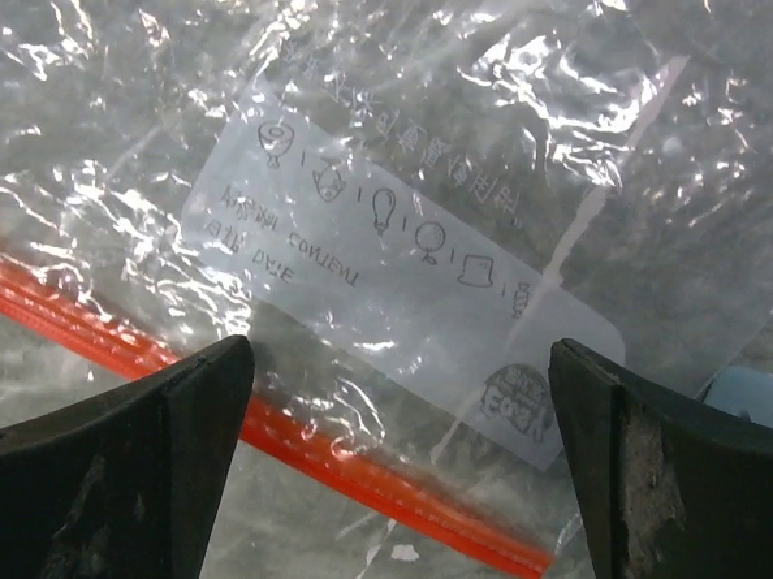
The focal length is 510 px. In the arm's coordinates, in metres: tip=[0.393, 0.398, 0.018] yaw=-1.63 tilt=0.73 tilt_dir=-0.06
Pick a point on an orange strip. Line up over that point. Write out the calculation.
Orange strip: at (111, 344)
Spot straight below the gripper: (409, 336)
Error right in the picture ≈ -0.089 m
Error up in the picture ≈ -0.001 m
Picture right, in the arm's axes = (cos(yaw), sin(yaw)) = (cos(-1.63), sin(-1.63)) = (-0.059, -0.998)
Picture up, in the arm's axes = (-sin(yaw), cos(yaw)) = (0.998, -0.059)
Move = error right · picture right + error up · picture up = -0.089 · (-0.059, -0.998) + (-0.001) · (0.998, -0.059) = (0.004, 0.089) m
New position = tip + move = (0.393, 0.398) + (0.004, 0.089) = (0.397, 0.487) m
Length of the move = √(0.004² + 0.089²) = 0.089 m
Lined up already (within 0.02 m)? 0.089 ≥ 0.02, so no
